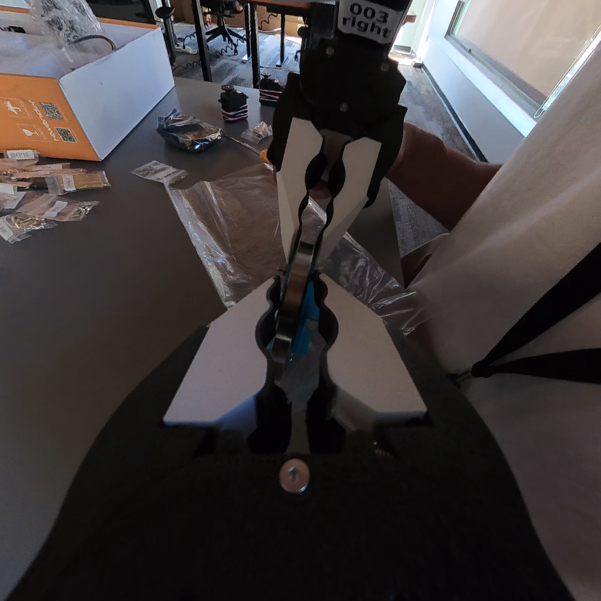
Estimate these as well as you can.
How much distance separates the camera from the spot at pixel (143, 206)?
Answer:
Approximately 0.297 meters
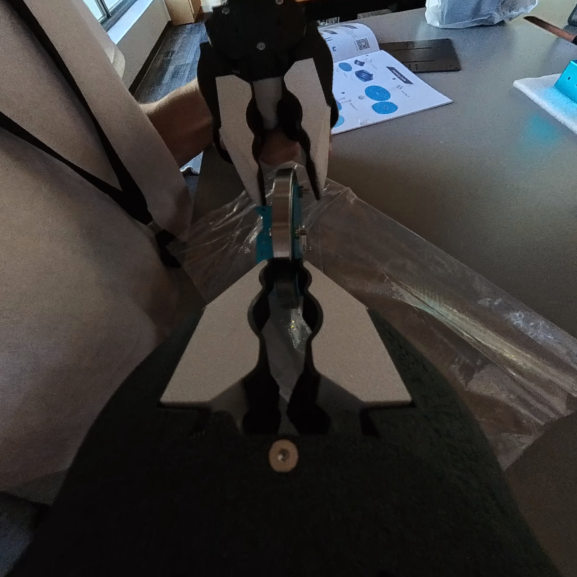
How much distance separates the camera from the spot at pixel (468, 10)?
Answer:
Approximately 0.436 meters
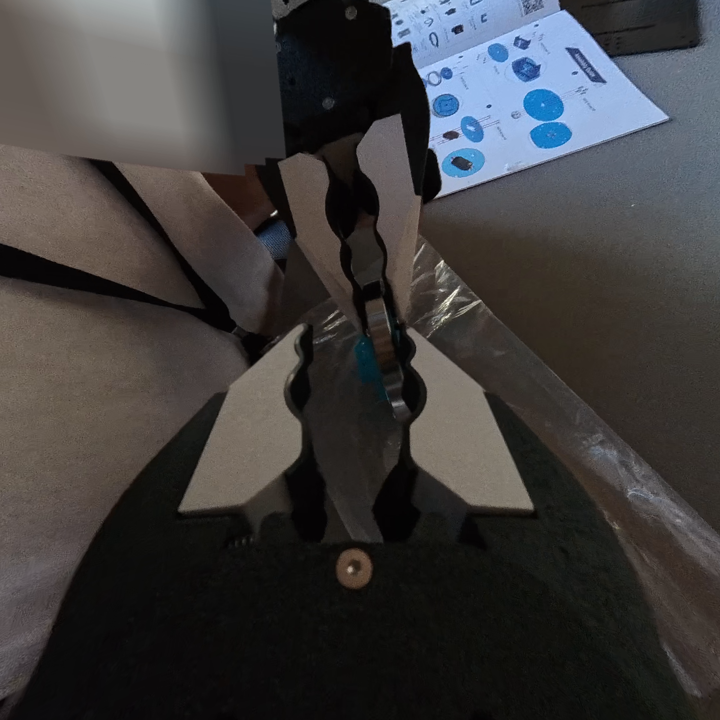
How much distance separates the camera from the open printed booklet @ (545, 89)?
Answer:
Approximately 0.307 meters
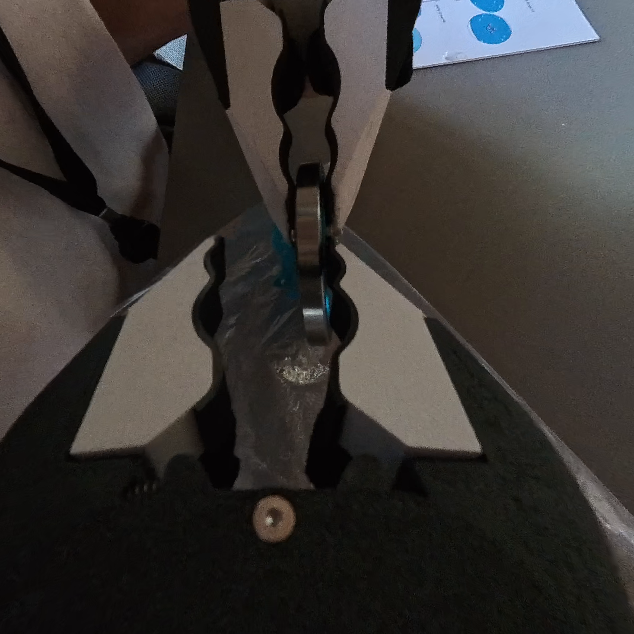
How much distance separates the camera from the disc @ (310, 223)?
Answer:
Approximately 0.130 meters
